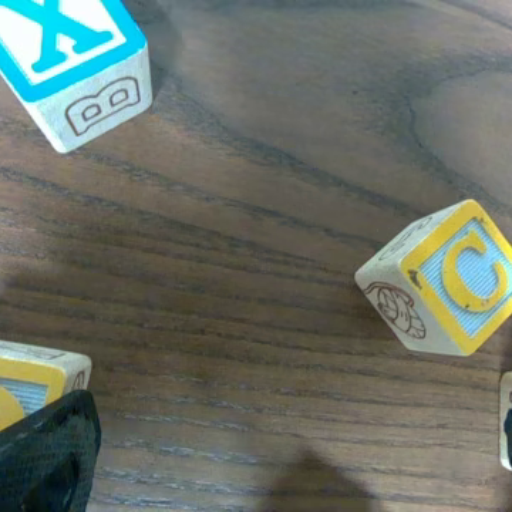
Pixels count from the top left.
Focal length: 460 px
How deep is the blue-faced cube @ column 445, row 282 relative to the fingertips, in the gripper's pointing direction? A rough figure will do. 3 cm along the approach axis.
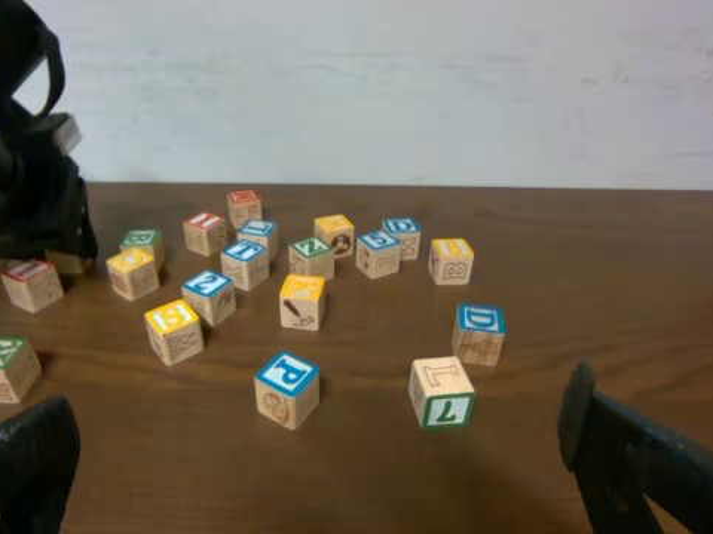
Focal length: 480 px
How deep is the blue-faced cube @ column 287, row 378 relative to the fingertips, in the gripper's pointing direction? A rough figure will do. 16 cm along the approach axis.
